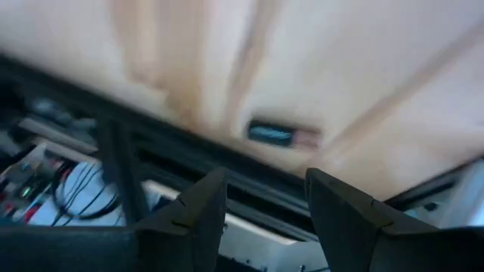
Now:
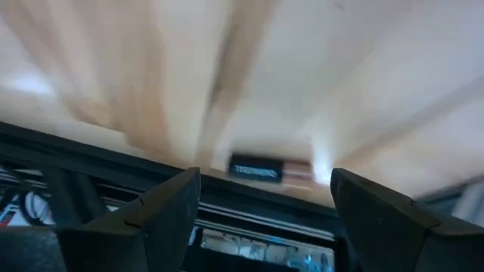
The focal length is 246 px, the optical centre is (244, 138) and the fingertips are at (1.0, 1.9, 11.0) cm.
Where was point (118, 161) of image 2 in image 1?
[156, 124]
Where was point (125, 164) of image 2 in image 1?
[161, 127]
